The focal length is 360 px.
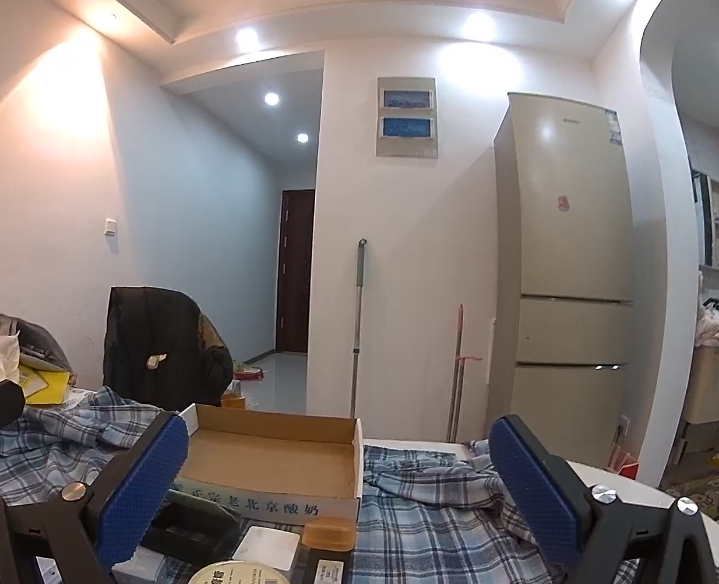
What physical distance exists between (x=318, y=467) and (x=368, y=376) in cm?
139.9

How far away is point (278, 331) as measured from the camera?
461.8 centimetres

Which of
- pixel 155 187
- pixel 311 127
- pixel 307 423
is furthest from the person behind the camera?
pixel 311 127

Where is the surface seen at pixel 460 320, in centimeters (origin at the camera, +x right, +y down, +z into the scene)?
(43.0, 11.9, 147.9)

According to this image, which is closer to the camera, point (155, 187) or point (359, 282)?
point (359, 282)

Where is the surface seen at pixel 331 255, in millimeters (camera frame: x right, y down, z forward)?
(-143, -186, 1820)

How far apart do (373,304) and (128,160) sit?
1.82 metres

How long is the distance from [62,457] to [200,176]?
9.558 feet

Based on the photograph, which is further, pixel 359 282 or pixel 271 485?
pixel 359 282

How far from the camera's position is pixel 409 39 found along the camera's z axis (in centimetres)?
174.0

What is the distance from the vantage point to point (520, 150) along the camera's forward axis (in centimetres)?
119.7

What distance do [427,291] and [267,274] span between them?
9.814 ft

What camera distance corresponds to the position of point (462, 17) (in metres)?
1.50

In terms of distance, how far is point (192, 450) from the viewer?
0.39 m

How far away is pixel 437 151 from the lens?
172.8 cm

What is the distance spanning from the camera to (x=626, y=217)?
1.11 m

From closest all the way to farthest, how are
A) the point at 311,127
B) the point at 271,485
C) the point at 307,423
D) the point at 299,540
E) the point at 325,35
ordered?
1. the point at 299,540
2. the point at 271,485
3. the point at 307,423
4. the point at 325,35
5. the point at 311,127

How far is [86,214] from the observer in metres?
1.57

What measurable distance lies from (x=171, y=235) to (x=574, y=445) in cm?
282.9

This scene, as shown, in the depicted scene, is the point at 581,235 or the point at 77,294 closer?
the point at 581,235

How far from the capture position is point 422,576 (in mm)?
216

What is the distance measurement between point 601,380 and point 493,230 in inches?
34.79

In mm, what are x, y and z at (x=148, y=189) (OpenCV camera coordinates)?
(-1452, -736, 2111)
